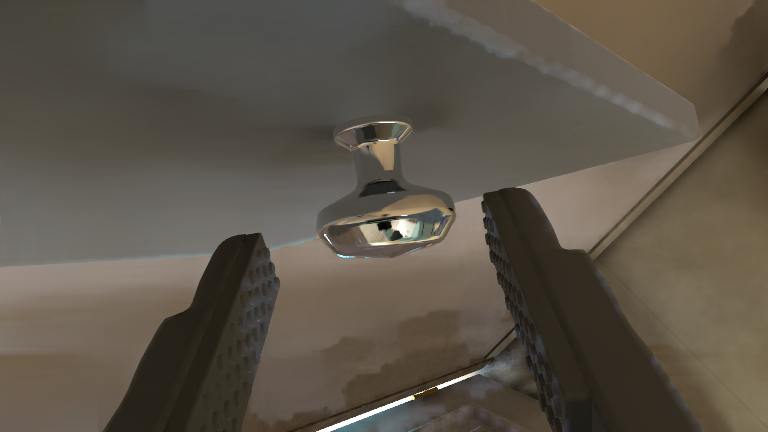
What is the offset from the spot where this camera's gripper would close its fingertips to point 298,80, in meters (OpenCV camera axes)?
(-0.014, -0.026, -0.034)

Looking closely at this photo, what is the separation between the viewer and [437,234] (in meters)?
0.124

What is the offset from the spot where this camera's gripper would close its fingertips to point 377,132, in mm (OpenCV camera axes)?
(0, -21, -7)

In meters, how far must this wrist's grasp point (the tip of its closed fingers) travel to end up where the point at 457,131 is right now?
0.037

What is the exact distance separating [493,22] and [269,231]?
219 mm

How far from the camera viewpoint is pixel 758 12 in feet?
2.783

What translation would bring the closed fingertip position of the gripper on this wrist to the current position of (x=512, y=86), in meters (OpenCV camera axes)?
(0.030, -0.030, -0.014)

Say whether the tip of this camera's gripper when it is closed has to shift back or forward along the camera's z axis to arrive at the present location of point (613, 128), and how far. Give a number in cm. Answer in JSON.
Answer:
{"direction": "forward", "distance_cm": 3.8}

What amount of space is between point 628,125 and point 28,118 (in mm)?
161

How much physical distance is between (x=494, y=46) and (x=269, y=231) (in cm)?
21.7

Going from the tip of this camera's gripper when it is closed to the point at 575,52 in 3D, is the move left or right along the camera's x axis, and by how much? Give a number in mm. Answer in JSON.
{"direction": "right", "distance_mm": 46}

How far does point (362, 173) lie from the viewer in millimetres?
131

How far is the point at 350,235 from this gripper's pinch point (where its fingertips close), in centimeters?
1.6

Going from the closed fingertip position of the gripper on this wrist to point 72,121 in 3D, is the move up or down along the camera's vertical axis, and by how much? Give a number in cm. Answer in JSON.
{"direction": "up", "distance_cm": 2.0}

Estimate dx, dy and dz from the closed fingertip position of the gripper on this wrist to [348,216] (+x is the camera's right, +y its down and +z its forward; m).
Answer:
(-0.006, -0.001, -0.017)

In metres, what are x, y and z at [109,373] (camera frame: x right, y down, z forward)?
(-0.291, 0.167, 0.576)

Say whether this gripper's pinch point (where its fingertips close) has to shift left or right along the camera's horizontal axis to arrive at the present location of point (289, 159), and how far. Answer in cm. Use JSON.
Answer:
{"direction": "left", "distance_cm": 2.5}

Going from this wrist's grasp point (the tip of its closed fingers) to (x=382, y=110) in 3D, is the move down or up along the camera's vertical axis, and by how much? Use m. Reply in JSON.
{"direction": "up", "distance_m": 0.025}

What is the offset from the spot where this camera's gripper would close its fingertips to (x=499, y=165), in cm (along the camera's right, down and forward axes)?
(4.6, -2.1, 7.1)

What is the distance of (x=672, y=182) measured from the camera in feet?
4.164
